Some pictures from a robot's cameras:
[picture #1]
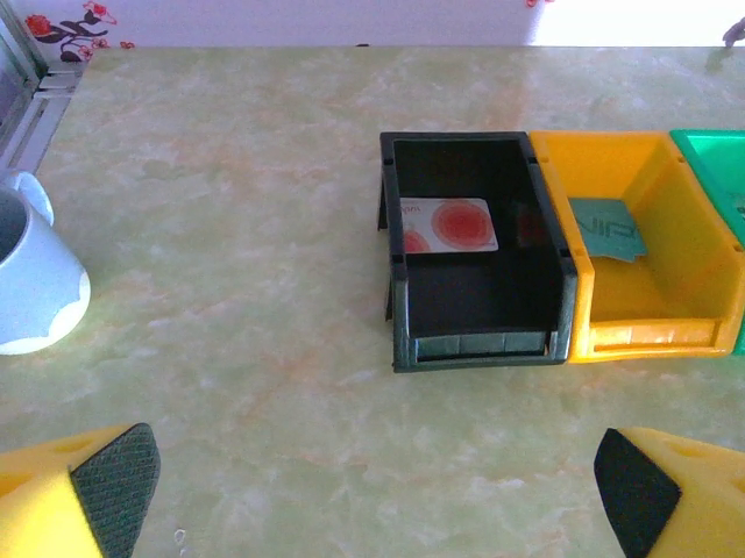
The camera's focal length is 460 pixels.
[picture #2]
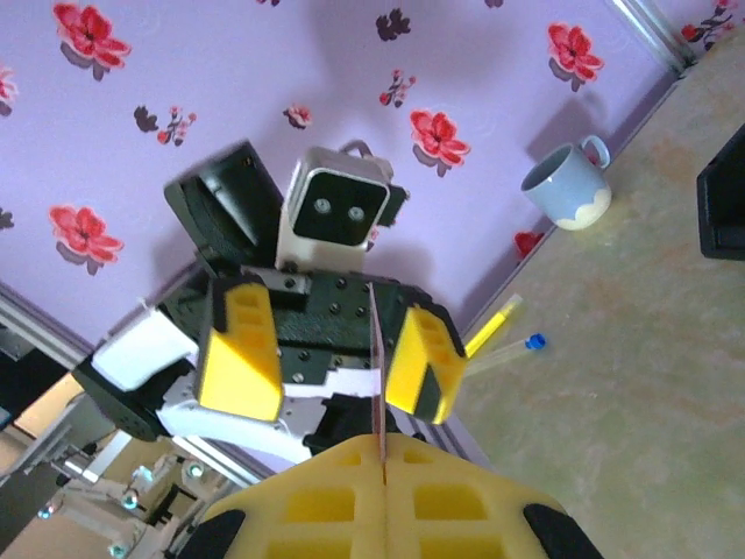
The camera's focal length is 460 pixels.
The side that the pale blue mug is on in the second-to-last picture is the left.
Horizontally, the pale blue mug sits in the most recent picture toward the right.
